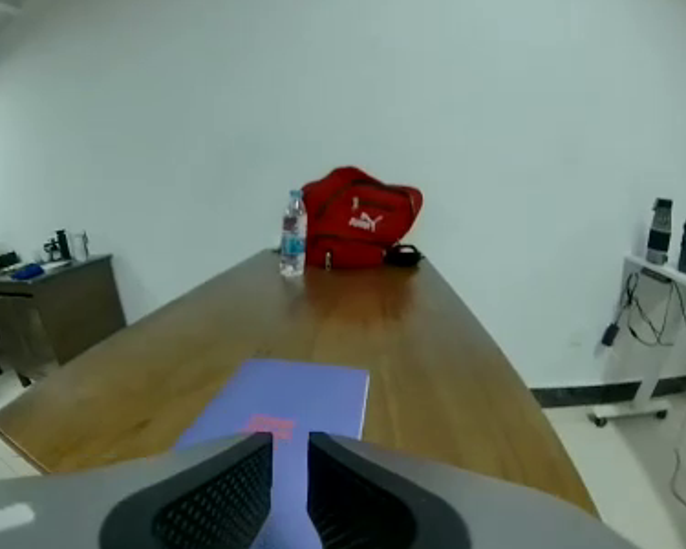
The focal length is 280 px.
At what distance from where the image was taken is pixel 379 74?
85.2 cm

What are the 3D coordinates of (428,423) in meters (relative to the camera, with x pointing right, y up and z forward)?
(0.081, -0.131, 0.227)

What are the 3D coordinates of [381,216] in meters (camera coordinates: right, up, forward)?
(0.108, 0.160, 0.778)

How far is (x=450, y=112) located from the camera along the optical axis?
0.867 metres

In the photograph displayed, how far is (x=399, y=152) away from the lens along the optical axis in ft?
3.013

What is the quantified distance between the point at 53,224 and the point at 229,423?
189.9 centimetres

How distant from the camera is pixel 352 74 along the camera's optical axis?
859mm

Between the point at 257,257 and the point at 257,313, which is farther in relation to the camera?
the point at 257,257

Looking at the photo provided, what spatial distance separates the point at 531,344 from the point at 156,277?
1702mm

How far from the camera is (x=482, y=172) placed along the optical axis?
2.981ft

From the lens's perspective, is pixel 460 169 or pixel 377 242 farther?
pixel 460 169

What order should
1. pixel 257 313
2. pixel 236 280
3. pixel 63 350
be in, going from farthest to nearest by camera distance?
pixel 63 350
pixel 236 280
pixel 257 313

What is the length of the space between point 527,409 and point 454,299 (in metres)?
0.312

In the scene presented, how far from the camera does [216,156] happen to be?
3.176ft

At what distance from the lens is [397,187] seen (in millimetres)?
842

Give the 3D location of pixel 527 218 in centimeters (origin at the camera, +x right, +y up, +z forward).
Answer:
(66.3, 20.8, 93.2)

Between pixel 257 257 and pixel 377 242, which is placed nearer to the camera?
pixel 377 242

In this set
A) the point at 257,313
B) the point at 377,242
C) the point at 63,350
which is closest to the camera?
the point at 257,313

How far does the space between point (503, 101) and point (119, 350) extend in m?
1.242

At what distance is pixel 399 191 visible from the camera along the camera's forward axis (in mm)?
825

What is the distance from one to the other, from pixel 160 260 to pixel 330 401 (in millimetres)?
1212

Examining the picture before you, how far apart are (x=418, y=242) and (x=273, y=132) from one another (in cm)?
64.4

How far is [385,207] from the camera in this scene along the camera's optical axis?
2.592ft
